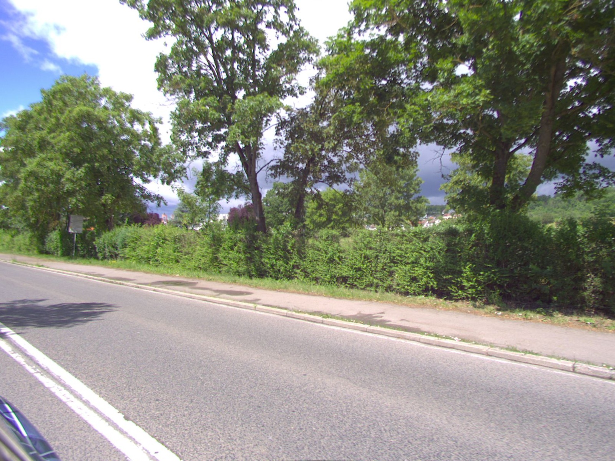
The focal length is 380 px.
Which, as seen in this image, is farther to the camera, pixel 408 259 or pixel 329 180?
pixel 329 180

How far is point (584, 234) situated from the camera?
7503mm

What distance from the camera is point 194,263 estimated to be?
57.7 ft

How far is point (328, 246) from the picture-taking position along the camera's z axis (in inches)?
477

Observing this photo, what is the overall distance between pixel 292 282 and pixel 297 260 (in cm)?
77

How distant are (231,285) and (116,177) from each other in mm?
17086

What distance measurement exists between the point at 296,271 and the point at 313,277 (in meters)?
0.88

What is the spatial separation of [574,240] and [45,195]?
1151 inches

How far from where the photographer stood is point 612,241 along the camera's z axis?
7236mm

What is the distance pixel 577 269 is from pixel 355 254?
546cm

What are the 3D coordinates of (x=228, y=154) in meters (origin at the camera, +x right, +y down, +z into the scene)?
(-3.36, -3.16, 16.42)

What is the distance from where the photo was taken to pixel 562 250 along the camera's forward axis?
7879mm

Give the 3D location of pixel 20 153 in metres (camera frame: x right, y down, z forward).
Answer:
(-20.11, -5.27, 27.54)

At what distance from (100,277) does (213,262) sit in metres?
4.31

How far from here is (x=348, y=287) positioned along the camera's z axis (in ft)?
38.2

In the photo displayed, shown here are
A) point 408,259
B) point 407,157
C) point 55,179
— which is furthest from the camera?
point 55,179

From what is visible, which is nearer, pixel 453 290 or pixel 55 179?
pixel 453 290

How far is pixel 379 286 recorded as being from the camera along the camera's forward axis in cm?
1092

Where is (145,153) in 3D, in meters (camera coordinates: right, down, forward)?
(-11.24, -5.23, 27.04)

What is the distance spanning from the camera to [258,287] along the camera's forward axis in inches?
478

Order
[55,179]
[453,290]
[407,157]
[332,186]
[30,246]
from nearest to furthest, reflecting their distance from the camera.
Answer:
1. [453,290]
2. [407,157]
3. [332,186]
4. [55,179]
5. [30,246]

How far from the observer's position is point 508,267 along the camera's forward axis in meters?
8.53
